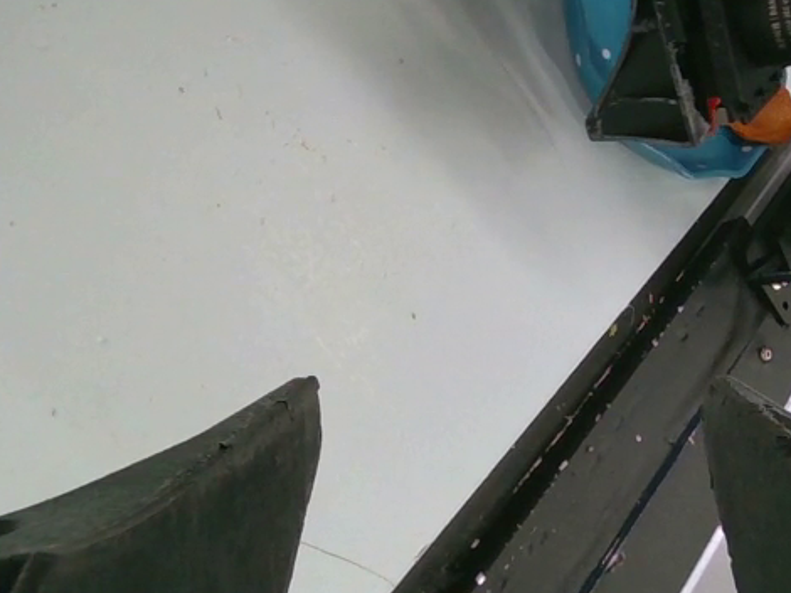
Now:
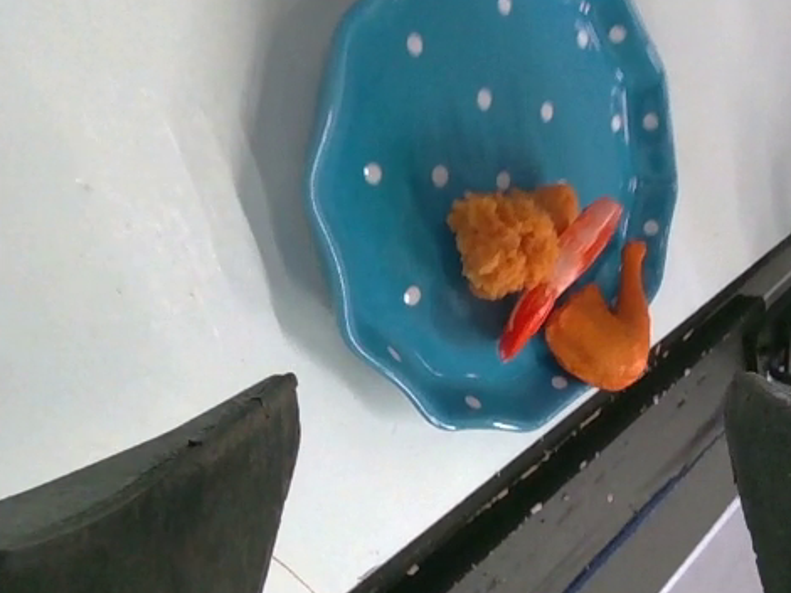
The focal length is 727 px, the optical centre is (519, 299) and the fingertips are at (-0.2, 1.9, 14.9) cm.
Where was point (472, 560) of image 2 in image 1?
[516, 521]
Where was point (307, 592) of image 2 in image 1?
[374, 576]
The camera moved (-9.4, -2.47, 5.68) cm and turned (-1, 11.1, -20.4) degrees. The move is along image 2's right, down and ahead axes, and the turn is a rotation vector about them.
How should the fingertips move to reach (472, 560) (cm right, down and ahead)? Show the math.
Match in image 1: (516, 521)
Lens distortion: small
Corrected for the turn = (516, 521) rotated by (1, -11.1, 20.4) degrees = (299, 473)
Shift in x = 299 - 472 = -173 px
Pixels from centre = 299 - 519 = -220 px
Depth = (focal length · move right - pixels from centre · move ahead) / shift = (727 · (-9.4) - (-220) · 5.68) / (-173) = (-6833.8 - (-1249.6)) / (-173) = -5584.2 / (-173) = 32.3 cm
Right of the camera = (x - centre x) · depth / focal length = (472 - 519) · 32.3 / 727 = -2.1 cm
Down from the camera = (y - centre y) · depth / focal length = (560 - 299) · 32.3 / 727 = 11.6 cm
From the fingertips = (right, down, depth) - fingertips = (-2.1, 11.6, 32.3) - (-0.2, 1.9, 14.9) = (-1.9, 9.7, 17.4) cm
Between the fingers? no
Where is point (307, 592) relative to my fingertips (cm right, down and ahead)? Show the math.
Match in image 1: (374, 576)
Lens distortion: small
Corrected for the turn = (374, 576) rotated by (1, -11.1, 20.4) degrees = (130, 483)
Shift in x = 130 - 307 = -177 px
Pixels from centre = 130 - 519 = -389 px
Depth = (focal length · move right - pixels from centre · move ahead) / shift = (727 · (-9.4) - (-389) · 5.68) / (-177) = (-6833.8 - (-2209.52)) / (-177) = -4624.28 / (-177) = 26.1 cm
Right of the camera = (x - centre x) · depth / focal length = (307 - 519) · 26.1 / 727 = -7.6 cm
Down from the camera = (y - centre y) · depth / focal length = (592 - 299) · 26.1 / 727 = 10.5 cm
From the fingertips = (right, down, depth) - fingertips = (-7.6, 10.5, 26.1) - (-0.2, 1.9, 14.9) = (-7.4, 8.6, 11.2) cm
Between the fingers? no
